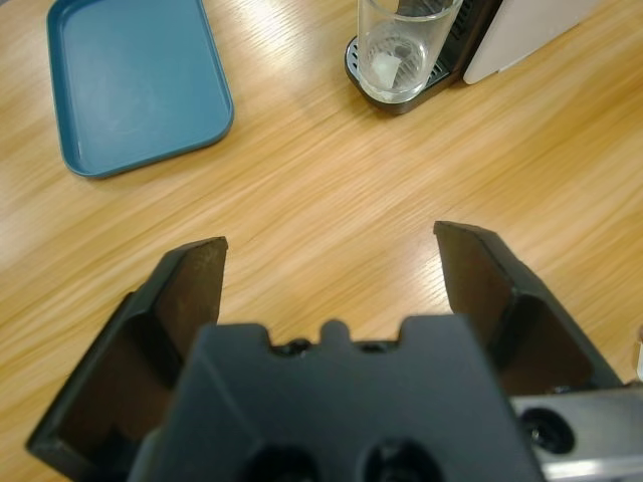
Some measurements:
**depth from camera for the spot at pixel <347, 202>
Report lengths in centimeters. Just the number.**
27.9

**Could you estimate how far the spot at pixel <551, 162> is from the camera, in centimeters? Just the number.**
28.1

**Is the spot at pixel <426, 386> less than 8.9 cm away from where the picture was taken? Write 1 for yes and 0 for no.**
1

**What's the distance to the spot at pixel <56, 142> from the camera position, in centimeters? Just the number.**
29.5

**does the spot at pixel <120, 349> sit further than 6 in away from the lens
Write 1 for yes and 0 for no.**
0

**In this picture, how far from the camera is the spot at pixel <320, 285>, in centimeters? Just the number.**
26.7

